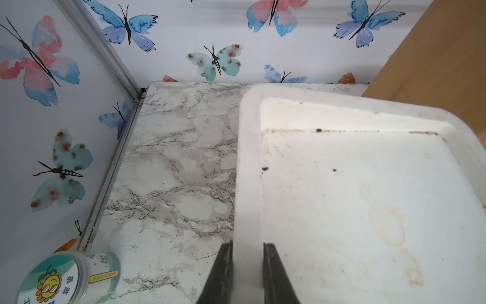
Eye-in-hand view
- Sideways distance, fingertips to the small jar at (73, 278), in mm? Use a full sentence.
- The lateral move that lines the hand up with the small jar at (73, 278) is 237 mm left.
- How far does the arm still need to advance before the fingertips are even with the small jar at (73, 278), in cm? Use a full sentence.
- The small jar at (73, 278) lies ahead of the gripper tips, along the gripper axis, by 7.4 cm.
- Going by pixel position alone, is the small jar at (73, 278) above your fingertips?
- No.
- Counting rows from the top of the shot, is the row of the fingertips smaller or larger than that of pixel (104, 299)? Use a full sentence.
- The row number is smaller for the fingertips.
